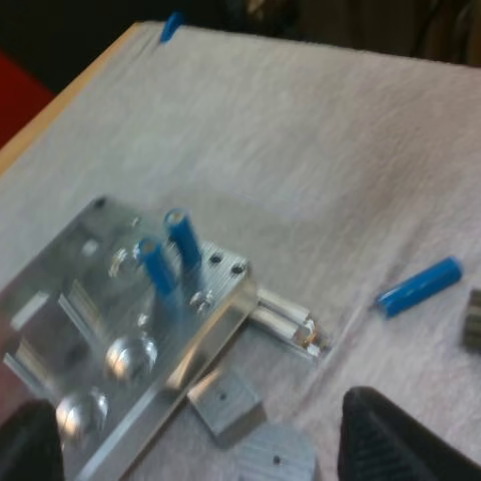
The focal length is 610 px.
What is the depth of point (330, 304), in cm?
48.6
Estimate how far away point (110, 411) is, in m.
0.42
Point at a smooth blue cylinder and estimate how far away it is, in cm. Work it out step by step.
Location: (446, 273)
Edge pixels: (380, 309), (459, 265)
Size in the image = √((459 - 380)² + (309 - 265)²) = 90 px
Real size ≈ 6.7 cm
Distance = focal length × real size / size in the image = 610 × 6.7 / 90 = 45.4 cm
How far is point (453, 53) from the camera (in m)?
1.31
